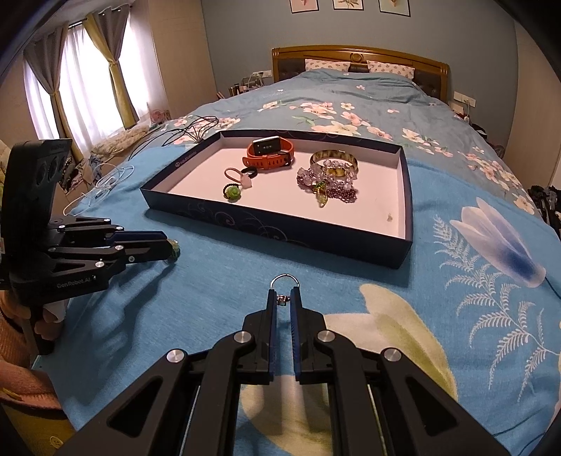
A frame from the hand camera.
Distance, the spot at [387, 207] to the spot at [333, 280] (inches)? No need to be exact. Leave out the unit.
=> 4
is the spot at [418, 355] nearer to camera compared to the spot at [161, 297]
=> yes
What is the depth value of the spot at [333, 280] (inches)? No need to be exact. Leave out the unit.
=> 6
